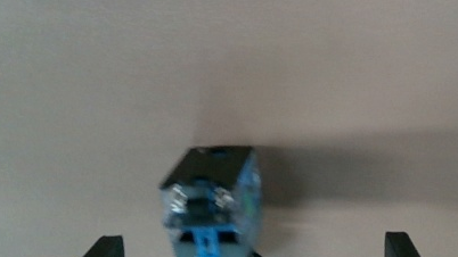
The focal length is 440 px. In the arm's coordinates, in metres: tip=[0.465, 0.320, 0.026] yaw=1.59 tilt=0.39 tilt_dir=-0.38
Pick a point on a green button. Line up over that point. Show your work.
Green button: pixel (214, 239)
Where the gripper would land: (258, 240)
Offset right in the picture ≈ -0.014 m
Offset up in the picture ≈ 0.008 m
Picture right, in the arm's axes = (cos(yaw), sin(yaw)) = (cos(1.59), sin(1.59)) = (-0.019, 1.000)
Picture up, in the arm's axes = (-sin(yaw), cos(yaw)) = (-1.000, -0.019)
Move = offset right * picture right + offset up * picture up = -0.014 * (-0.019, 1.000) + 0.008 * (-1.000, -0.019) = (-0.008, -0.014) m
Goal = tip + move = (0.465, 0.320) + (-0.008, -0.014) = (0.457, 0.306) m
Length of the move = sqrt((-0.008)^2 + (-0.014)^2) = 0.016 m
Lined up before the move (within 0.02 m)? 0.016 < 0.02, so yes
